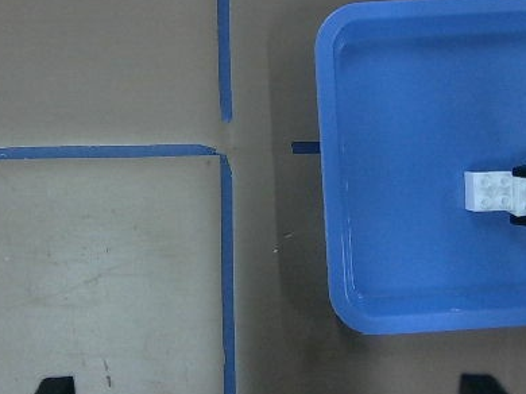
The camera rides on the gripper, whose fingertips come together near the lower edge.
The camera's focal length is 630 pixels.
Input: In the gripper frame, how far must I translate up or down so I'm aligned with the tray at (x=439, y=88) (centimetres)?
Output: up: 7.4 cm
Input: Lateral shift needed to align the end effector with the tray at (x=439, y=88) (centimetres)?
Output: right: 16.9 cm
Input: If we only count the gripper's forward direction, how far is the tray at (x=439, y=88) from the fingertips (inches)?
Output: around 15.0 in
